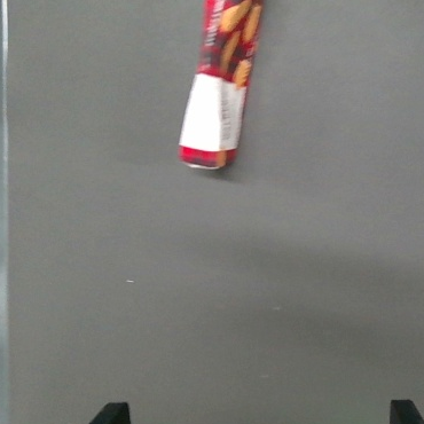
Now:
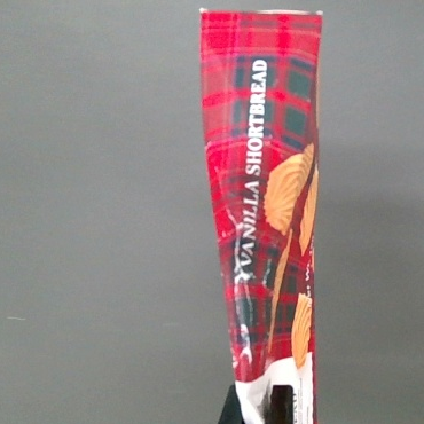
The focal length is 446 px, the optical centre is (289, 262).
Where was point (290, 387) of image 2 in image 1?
moved
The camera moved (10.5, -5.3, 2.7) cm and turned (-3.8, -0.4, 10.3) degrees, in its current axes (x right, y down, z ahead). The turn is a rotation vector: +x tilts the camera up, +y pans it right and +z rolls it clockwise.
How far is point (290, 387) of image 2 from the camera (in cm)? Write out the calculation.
Same point in image 1: it moved, so can't triangulate
Depth by eye ≈ 14.4 cm
